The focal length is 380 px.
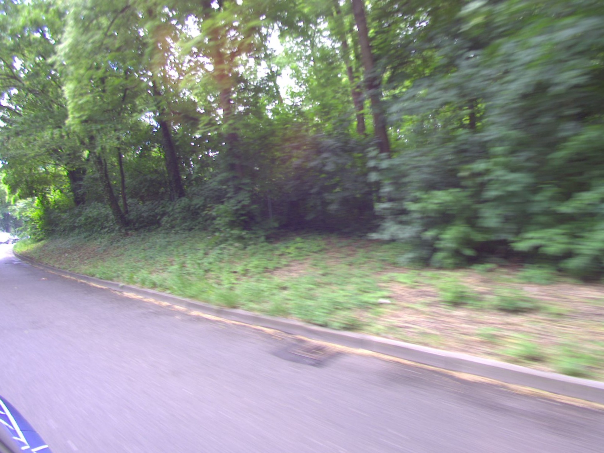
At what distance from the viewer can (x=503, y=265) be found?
614 cm

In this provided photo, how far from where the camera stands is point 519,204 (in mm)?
5411

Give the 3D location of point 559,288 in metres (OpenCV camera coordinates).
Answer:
(3.37, 0.79, 4.93)

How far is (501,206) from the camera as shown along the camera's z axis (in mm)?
5708

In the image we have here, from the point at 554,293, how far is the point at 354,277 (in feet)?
10.8

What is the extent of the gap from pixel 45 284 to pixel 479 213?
11.0m

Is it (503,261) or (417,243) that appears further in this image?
(417,243)

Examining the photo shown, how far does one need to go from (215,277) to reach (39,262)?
12.3 metres

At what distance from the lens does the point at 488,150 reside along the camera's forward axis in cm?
739

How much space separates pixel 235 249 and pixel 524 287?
7.28 meters

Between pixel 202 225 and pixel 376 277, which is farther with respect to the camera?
pixel 202 225

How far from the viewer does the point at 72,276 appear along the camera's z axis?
1204 cm

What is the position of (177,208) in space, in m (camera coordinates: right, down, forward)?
(-4.90, -0.70, 15.26)

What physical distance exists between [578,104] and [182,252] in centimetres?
1000

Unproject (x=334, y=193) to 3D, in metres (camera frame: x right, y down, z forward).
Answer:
(0.90, -0.90, 10.59)

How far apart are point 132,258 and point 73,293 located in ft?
12.4

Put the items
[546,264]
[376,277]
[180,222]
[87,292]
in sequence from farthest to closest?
[180,222] > [87,292] > [376,277] > [546,264]

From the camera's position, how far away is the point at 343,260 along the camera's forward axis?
28.3 ft

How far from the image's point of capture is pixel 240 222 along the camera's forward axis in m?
11.0

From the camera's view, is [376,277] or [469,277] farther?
[376,277]

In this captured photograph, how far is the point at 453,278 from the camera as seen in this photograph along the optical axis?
5436 millimetres

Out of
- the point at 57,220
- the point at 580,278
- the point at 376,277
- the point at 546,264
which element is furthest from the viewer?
the point at 57,220

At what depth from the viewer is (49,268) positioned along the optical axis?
47.7 feet
